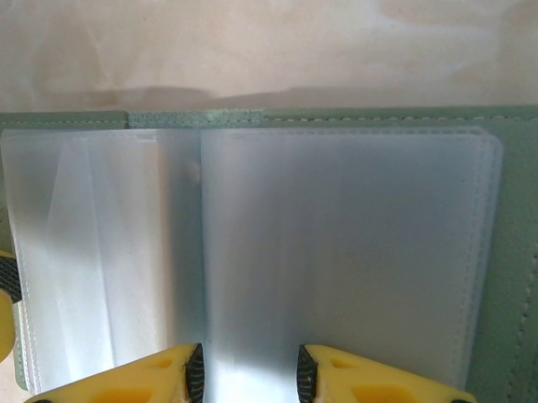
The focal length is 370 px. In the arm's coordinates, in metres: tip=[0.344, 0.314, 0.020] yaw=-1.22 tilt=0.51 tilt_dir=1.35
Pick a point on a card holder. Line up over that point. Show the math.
Card holder: pixel (521, 229)
Going straight down, the gripper lands at: (254, 360)
Gap right in the image: about 0.055 m
Gap up in the image: about 0.036 m
Image right, in the arm's axes = (cos(yaw), sin(yaw)) = (cos(-1.22), sin(-1.22)) = (0.344, -0.939)
Image up, in the arm's axes = (-sin(yaw), cos(yaw)) = (0.939, 0.344)
Move = gap right * image right + gap up * image up = 0.055 * (0.344, -0.939) + 0.036 * (0.939, 0.344) = (0.053, -0.039) m
Goal = tip + move = (0.344, 0.314) + (0.053, -0.039) = (0.397, 0.275) m
Length of the move = sqrt(0.053^2 + (-0.039)^2) = 0.066 m
Already lined up (within 0.02 m)? 0.066 >= 0.02, so no
